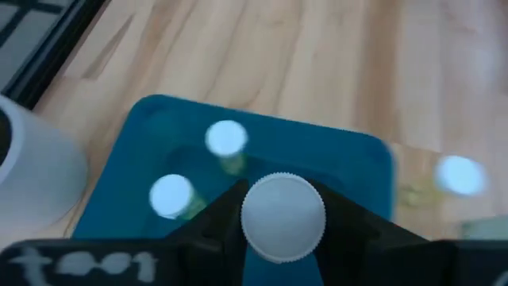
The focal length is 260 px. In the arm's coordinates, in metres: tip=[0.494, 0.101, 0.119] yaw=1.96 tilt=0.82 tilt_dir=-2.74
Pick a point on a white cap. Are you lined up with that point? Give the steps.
White cap: pixel (282, 198)
Where the gripper would land, going straight down: (279, 190)
Gap right in the picture ≈ -0.001 m
Gap up in the picture ≈ -0.010 m
Picture right, in the arm's axes = (cos(yaw), sin(yaw)) = (cos(1.96), sin(1.96)) = (-0.379, 0.925)
Picture up, in the arm's axes = (-sin(yaw), cos(yaw)) = (-0.925, -0.379)
Move = gap right * picture right + gap up * picture up = -0.001 * (-0.379, 0.925) + (-0.010) * (-0.925, -0.379) = (0.010, 0.003) m
New position = tip + move = (0.494, 0.101) + (0.010, 0.003) = (0.504, 0.104) m
Length of the move = sqrt(0.010^2 + 0.003^2) = 0.010 m
Lined up (within 0.02 m)? 0.010 < 0.02, so yes
